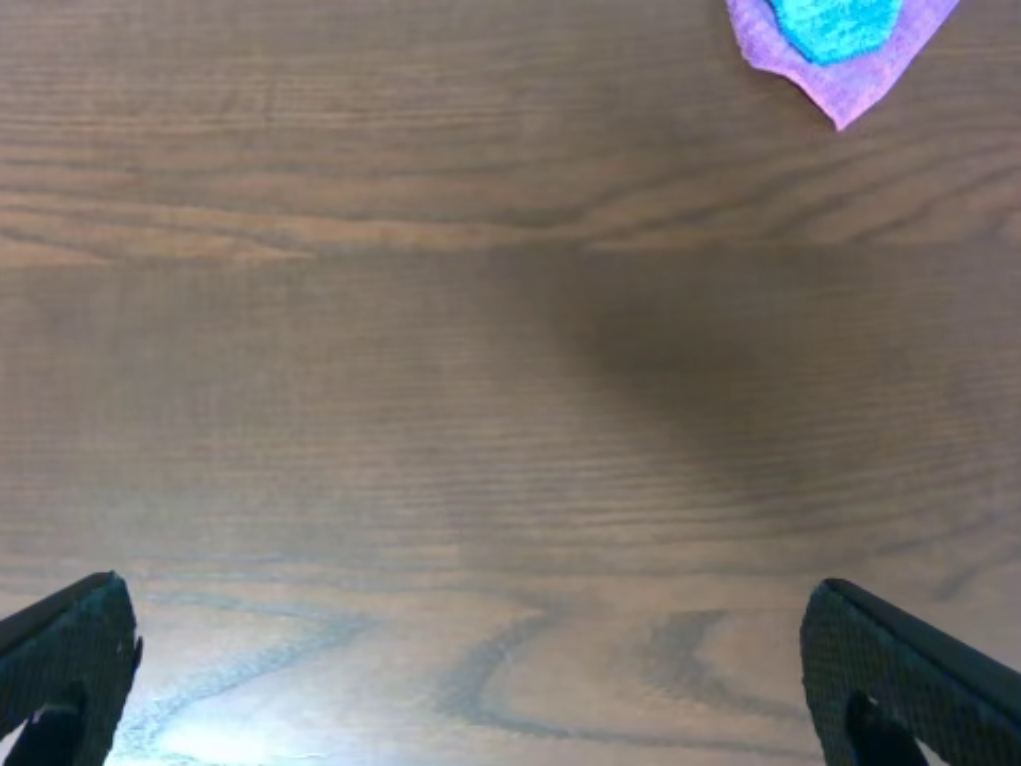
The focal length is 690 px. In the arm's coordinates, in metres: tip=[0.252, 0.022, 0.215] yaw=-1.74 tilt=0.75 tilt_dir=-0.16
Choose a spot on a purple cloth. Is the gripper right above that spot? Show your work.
Purple cloth: at (845, 86)
Going straight down, the gripper lands at: (462, 615)
Error right in the picture: about 0.210 m
Error up in the picture: about 0.279 m
Picture right, in the arm's axes = (cos(yaw), sin(yaw)) = (cos(-1.74), sin(-1.74)) = (-0.168, -0.986)
Picture up, in the arm's axes = (-sin(yaw), cos(yaw)) = (0.986, -0.168)
Move = error right * picture right + error up * picture up = 0.210 * (-0.168, -0.986) + 0.279 * (0.986, -0.168) = (0.240, -0.254) m
New position = tip + move = (0.252, 0.022) + (0.240, -0.254) = (0.492, -0.232) m
Length of the move = sqrt(0.240^2 + (-0.254)^2) = 0.349 m
Lined up (within 0.02 m)? 0.349 >= 0.02, so no
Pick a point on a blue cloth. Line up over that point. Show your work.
Blue cloth: at (837, 30)
Going straight down, the gripper lands at: (462, 615)
Error right in the picture: about 0.208 m
Error up in the picture: about 0.311 m
Picture right, in the arm's axes = (cos(yaw), sin(yaw)) = (cos(-1.74), sin(-1.74)) = (-0.168, -0.986)
Picture up, in the arm's axes = (-sin(yaw), cos(yaw)) = (0.986, -0.168)
Move = error right * picture right + error up * picture up = 0.208 * (-0.168, -0.986) + 0.311 * (0.986, -0.168) = (0.272, -0.257) m
New position = tip + move = (0.252, 0.022) + (0.272, -0.257) = (0.524, -0.235) m
Length of the move = sqrt(0.272^2 + (-0.257)^2) = 0.374 m
Lined up already (within 0.02 m)? 0.374 >= 0.02, so no
